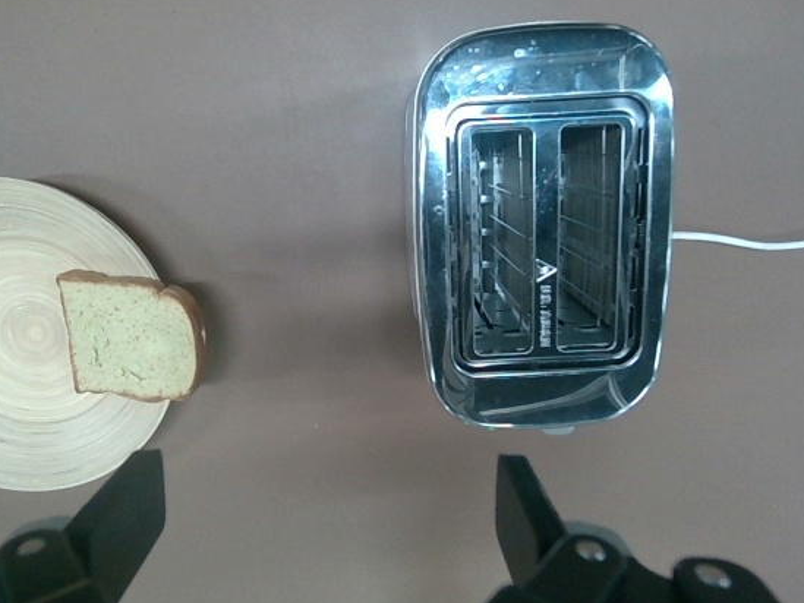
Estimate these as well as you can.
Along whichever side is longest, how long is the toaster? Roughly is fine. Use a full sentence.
Based on the photo, the length of the toaster is estimated at 10 in.
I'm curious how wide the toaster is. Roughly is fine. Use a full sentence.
The span of the toaster from edge to edge is 6 in.
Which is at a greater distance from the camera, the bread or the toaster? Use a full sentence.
Given the bread and the toaster, the farther one from the lens is the bread.
